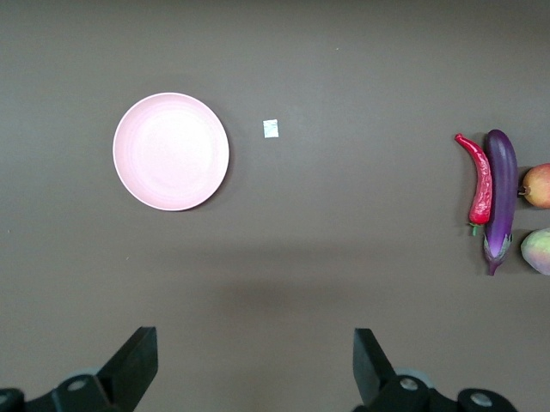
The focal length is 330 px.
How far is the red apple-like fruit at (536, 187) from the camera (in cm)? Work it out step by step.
Physical size ≈ 6.7 cm
Opposite edges: (536, 166), (536, 206)
Apparent size = 206 - 166 = 40 px
Depth = focal length × physical size / apparent size = 330 × 6.7 / 40 = 55.3 cm
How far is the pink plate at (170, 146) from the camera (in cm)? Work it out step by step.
Physical size ≈ 19.7 cm
Opposite edges: (171, 93), (171, 209)
Apparent size = 209 - 93 = 116 px
Depth = focal length × physical size / apparent size = 330 × 19.7 / 116 = 56.0 cm
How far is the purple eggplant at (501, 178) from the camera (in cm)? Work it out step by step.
Physical size ≈ 22.4 cm
Opposite edges: (500, 264), (502, 131)
Apparent size = √((502 - 500)² + (264 - 131)²) = 133 px
Depth = focal length × physical size / apparent size = 330 × 22.4 / 133 = 55.6 cm
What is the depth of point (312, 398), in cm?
61.7
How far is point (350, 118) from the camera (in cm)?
57.1
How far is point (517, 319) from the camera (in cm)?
59.7
